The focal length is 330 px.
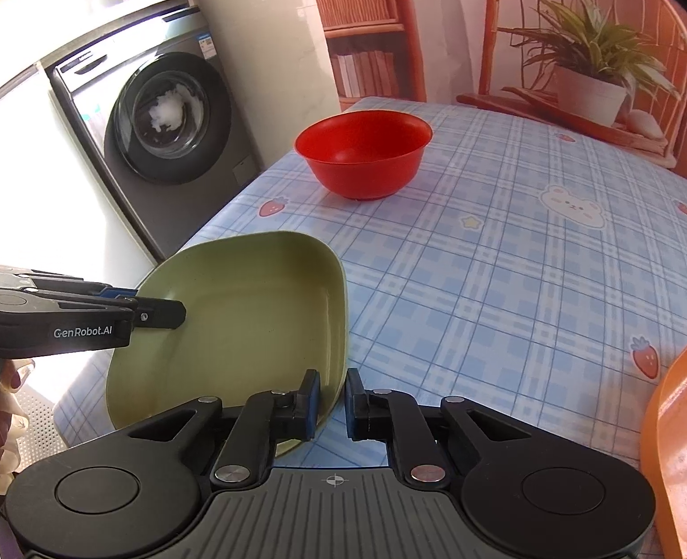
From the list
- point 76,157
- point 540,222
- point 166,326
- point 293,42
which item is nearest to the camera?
point 166,326

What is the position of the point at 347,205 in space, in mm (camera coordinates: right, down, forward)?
(3, -65, 290)

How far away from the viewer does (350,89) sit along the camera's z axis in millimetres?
648

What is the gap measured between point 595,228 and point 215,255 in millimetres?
305

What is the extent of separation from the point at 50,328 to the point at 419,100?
0.69m

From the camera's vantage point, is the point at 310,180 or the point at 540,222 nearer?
the point at 540,222

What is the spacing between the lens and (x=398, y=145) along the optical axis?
0.30m

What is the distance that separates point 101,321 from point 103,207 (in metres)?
1.07

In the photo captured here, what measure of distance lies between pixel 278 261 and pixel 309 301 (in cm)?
3.2

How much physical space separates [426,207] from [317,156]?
4.33 inches

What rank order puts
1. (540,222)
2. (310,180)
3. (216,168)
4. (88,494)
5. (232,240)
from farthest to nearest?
(216,168) → (310,180) → (540,222) → (232,240) → (88,494)

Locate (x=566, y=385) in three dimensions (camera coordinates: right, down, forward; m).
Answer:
(0.128, 0.058, 0.152)

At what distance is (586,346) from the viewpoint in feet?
0.54

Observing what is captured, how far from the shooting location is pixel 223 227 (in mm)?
303

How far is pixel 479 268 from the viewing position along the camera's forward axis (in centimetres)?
22.0

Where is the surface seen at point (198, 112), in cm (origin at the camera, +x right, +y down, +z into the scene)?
(-54.9, -64.9, 107.9)

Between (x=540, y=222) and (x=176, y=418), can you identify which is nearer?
(x=176, y=418)

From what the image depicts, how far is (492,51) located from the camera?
1.466 ft

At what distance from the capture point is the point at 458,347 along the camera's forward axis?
0.18 metres

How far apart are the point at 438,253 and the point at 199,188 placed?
1156 mm

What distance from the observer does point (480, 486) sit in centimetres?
4.9

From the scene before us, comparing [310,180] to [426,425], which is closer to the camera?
[426,425]

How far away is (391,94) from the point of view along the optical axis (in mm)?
616
